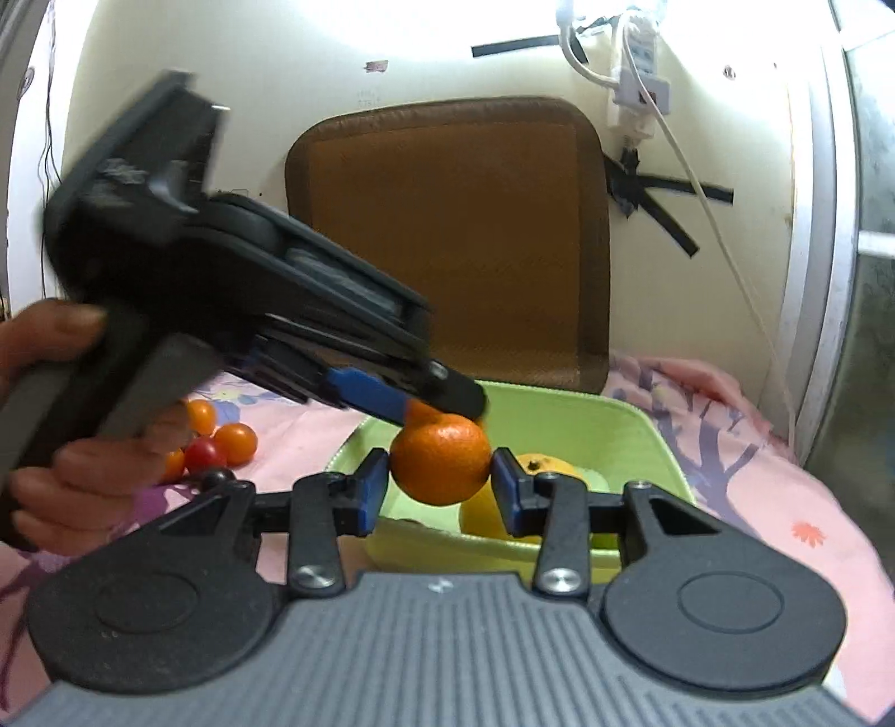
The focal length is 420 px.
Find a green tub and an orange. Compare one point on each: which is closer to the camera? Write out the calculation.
Green tub: pixel (644, 419), depth ≈ 25.3 cm
Orange: pixel (441, 464), depth ≈ 13.5 cm
Compare the depths: 13.5 < 25.3
Closer: orange
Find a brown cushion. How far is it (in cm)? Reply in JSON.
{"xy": [458, 235], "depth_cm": 45.1}
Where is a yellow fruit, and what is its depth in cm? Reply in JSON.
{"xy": [481, 511], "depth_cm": 16.5}
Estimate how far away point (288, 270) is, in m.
0.102
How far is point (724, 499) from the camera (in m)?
0.242
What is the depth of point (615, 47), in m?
0.339
